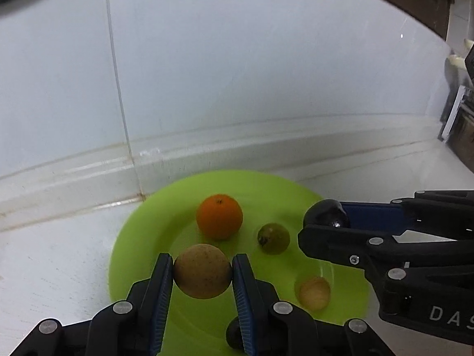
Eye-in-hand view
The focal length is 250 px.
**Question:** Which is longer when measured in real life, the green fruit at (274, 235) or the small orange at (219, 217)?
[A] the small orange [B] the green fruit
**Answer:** [A]

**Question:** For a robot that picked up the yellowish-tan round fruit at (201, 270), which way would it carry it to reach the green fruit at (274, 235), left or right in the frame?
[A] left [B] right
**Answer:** [B]

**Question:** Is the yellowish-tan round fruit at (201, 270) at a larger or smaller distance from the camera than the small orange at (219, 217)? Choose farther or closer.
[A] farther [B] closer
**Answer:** [B]

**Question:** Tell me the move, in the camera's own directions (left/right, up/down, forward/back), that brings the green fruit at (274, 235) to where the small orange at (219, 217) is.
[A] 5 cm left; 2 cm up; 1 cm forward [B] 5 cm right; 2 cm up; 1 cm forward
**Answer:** [A]

